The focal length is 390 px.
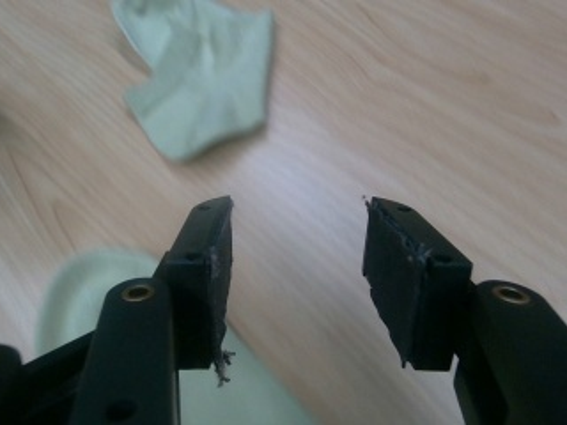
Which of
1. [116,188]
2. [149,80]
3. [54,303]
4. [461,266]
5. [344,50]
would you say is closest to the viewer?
[461,266]

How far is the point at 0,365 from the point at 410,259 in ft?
0.236

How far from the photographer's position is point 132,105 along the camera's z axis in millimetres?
215

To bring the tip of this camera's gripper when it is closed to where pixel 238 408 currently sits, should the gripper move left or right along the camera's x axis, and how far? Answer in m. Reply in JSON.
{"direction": "left", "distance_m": 0.020}

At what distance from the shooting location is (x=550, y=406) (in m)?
0.049

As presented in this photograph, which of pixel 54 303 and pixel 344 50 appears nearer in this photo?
pixel 54 303

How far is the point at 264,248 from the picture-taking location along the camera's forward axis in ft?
0.601

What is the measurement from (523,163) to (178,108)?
7.37 inches

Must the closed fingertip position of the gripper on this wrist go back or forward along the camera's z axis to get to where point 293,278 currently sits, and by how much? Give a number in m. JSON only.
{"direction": "forward", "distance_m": 0.064}

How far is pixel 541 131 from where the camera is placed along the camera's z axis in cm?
21.7

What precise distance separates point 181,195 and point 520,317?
0.529ft

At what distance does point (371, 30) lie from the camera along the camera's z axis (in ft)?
0.823

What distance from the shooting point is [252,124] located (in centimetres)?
20.2

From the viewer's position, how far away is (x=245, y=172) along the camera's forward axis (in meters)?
0.202

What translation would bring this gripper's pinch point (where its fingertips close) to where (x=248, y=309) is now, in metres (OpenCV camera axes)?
(-0.018, 0.036, 0.058)

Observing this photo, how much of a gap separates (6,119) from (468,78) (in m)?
0.274

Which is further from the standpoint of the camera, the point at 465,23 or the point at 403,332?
the point at 465,23

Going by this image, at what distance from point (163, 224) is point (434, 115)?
15.9 cm

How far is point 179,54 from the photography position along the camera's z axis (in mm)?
222

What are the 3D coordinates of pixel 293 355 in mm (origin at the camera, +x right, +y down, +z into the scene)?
(4, 60, 162)

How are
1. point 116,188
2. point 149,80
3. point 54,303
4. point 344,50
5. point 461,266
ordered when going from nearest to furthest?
1. point 461,266
2. point 54,303
3. point 116,188
4. point 149,80
5. point 344,50

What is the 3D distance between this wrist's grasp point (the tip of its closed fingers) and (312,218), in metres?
0.079

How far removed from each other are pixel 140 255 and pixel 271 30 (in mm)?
154

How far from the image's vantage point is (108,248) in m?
0.182

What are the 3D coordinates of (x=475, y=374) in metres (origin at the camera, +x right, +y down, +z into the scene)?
(0.033, 0.028, 0.067)

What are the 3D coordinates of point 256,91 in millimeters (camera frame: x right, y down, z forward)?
(-15, -67, 210)

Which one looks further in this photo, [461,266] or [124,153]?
[124,153]
